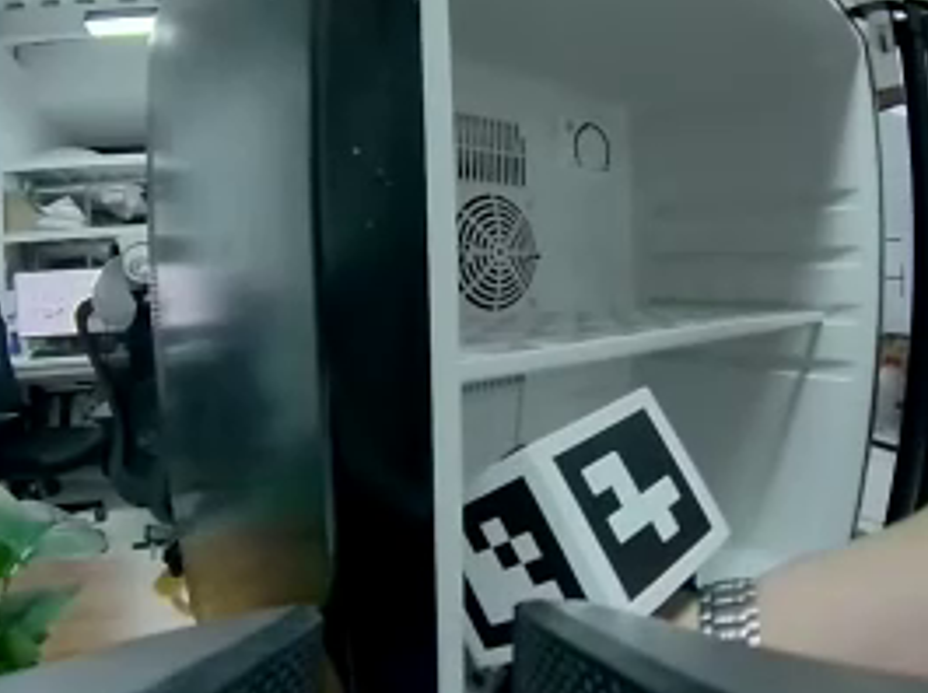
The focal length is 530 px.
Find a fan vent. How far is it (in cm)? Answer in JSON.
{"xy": [502, 260], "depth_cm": 36.5}
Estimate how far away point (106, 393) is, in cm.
151.3
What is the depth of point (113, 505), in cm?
244.5
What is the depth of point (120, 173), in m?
3.04
